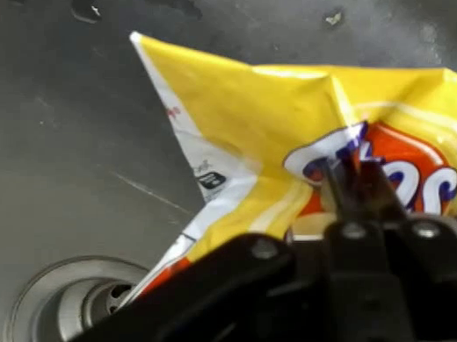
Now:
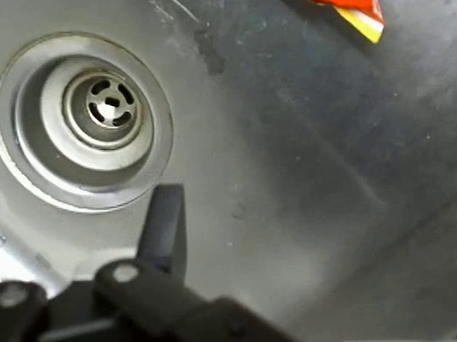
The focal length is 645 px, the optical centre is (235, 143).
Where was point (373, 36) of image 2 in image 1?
hidden
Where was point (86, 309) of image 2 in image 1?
on the gripper
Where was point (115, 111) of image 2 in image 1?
hidden
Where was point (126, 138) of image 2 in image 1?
out of view
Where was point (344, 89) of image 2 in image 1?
hidden
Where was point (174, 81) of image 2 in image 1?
hidden
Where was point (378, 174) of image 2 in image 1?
out of view
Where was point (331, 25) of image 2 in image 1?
hidden
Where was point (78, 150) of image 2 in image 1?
out of view
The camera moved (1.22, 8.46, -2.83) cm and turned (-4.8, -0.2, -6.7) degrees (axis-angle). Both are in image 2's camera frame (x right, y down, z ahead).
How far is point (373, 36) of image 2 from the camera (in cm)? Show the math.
Same point in image 1: hidden, so can't triangulate
Estimated depth ≈ 31.8 cm
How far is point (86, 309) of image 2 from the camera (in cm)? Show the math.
Same point in image 1: it moves with the camera, so can't triangulate
Estimated depth ≈ 11.3 cm
